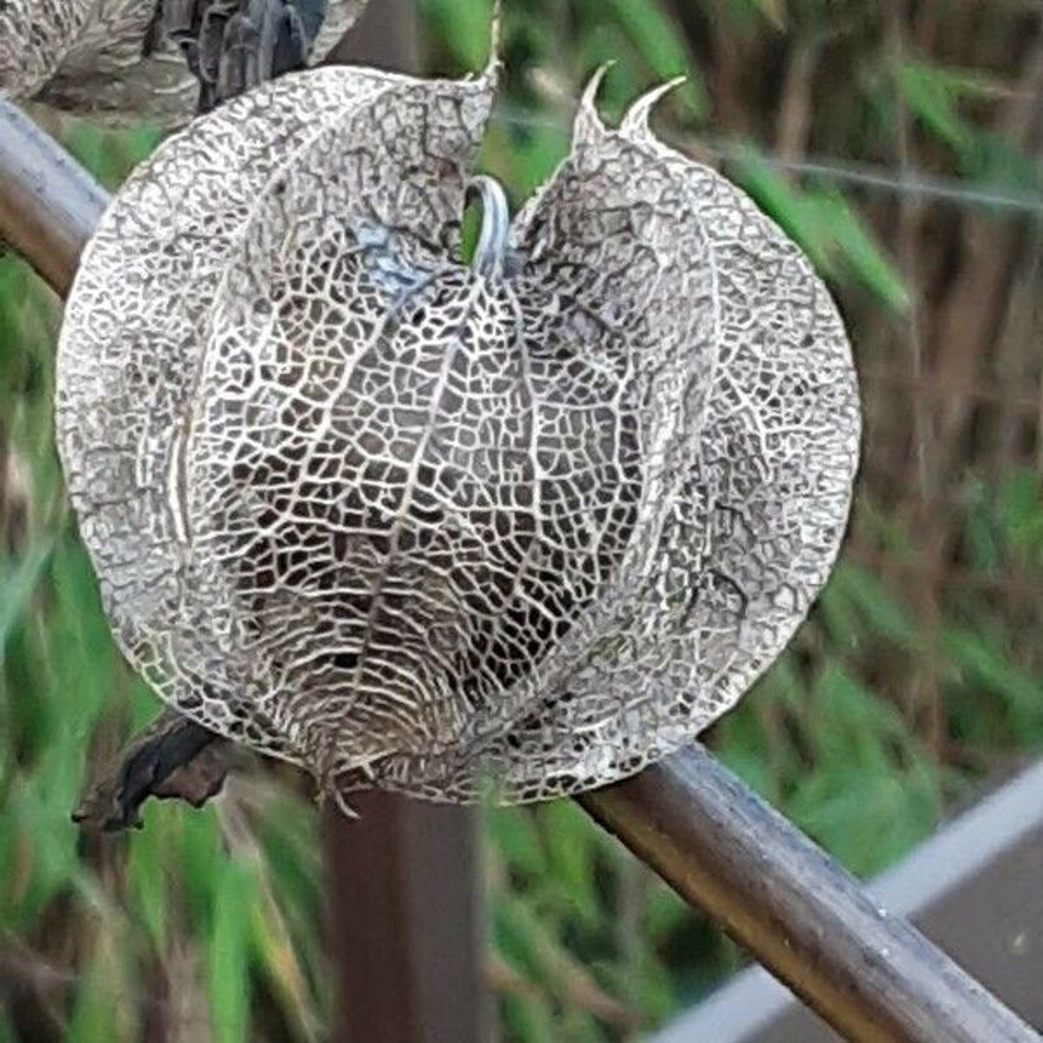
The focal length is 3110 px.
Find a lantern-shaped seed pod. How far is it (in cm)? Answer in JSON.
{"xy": [447, 437], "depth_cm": 12.8}
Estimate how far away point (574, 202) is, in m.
0.14
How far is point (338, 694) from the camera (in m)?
0.13
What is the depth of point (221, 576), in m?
0.13
